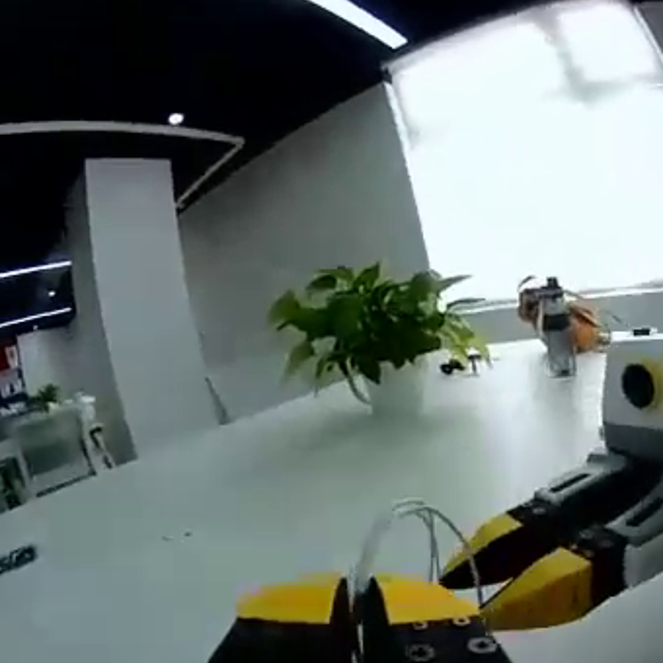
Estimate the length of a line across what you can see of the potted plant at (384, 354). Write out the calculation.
True size ≈ 33.2 cm
Edge pixels: (361, 272), (400, 411)
Apparent size = √((400 - 361)² + (411 - 272)²) = 144 px
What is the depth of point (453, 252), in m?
2.255
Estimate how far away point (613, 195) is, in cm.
160.0
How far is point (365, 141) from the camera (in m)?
2.338
